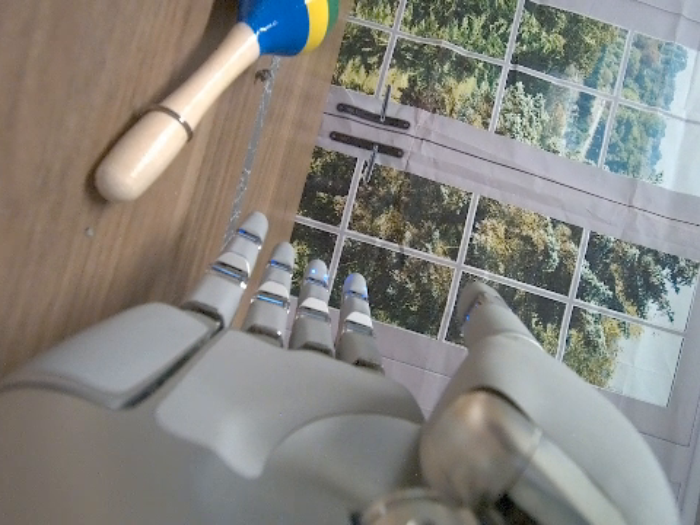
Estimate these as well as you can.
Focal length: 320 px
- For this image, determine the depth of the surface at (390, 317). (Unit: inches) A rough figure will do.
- 21 inches.
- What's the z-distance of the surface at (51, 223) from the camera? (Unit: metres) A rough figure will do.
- Approximately 0.11 metres.
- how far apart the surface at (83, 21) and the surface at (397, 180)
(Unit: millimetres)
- That's roughly 460 millimetres.
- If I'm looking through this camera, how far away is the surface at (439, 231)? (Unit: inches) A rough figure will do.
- Its depth is about 21 inches.
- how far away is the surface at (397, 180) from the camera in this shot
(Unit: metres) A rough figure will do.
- Depth: 0.53 metres.
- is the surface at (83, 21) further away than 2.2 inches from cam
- Yes.
